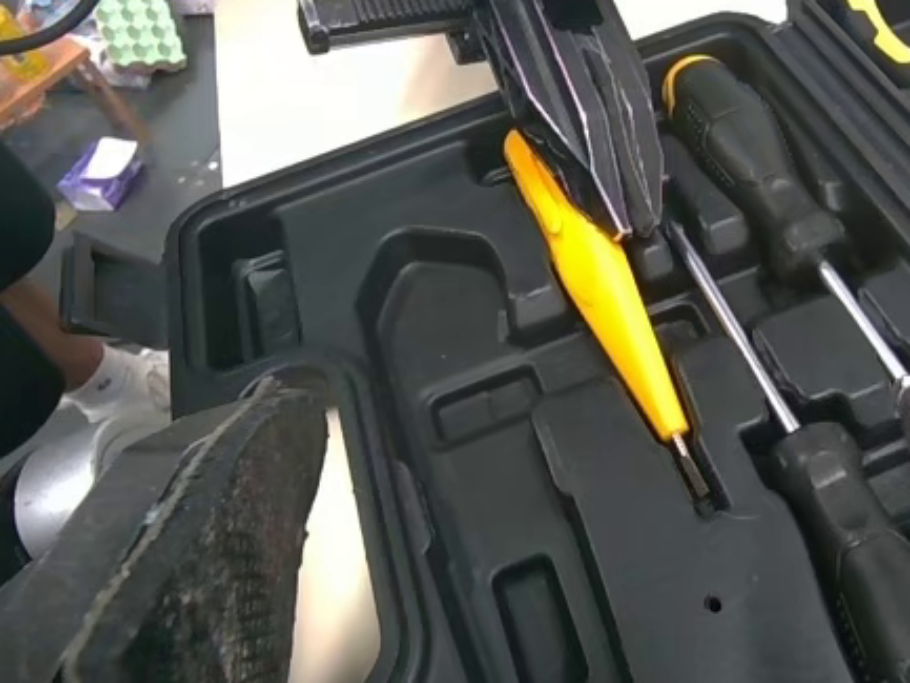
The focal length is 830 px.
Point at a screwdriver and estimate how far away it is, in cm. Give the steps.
Position in the image: (593, 270)
Opposite edges: (592, 329), (639, 301)
Span in the image = √((639 - 592)² + (329 - 301)²) = 55 px
True span ≈ 1.3 cm
Depth = focal length × true span / span in the image = 830 × 1.3 / 55 = 19.6 cm
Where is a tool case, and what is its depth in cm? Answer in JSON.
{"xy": [608, 656], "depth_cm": 16.5}
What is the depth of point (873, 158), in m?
0.209
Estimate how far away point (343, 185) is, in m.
0.248
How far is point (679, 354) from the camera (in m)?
0.196
